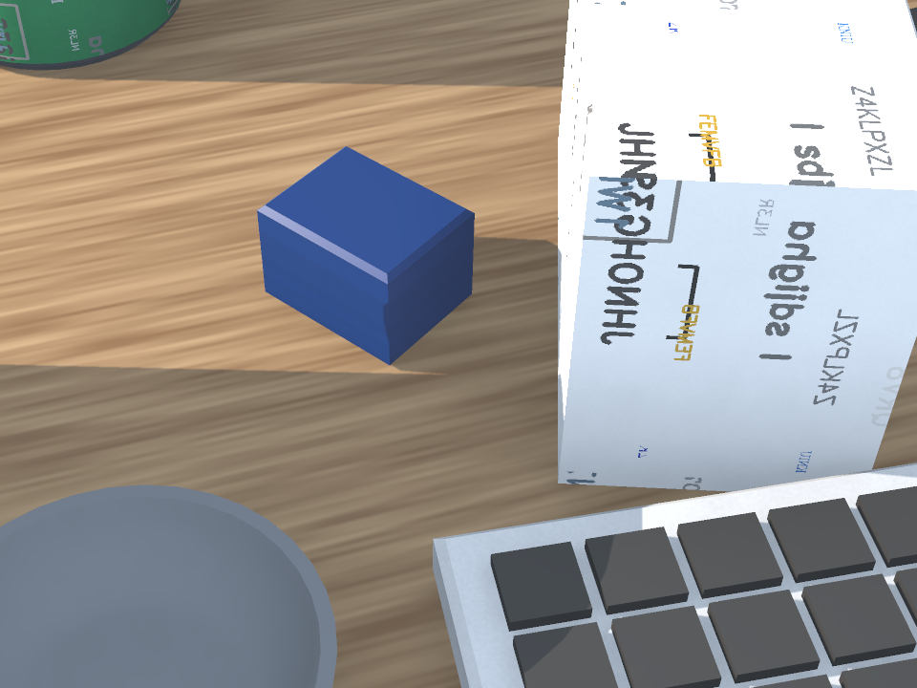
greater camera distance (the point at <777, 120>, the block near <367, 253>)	The block near <367, 253>.
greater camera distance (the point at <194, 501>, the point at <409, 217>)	The point at <409, 217>.
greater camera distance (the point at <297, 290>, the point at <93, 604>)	The point at <297, 290>.
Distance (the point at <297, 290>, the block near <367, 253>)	0.028 meters.
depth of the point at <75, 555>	0.294 meters.
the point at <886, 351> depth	0.289 meters.
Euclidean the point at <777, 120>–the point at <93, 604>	0.161 meters.
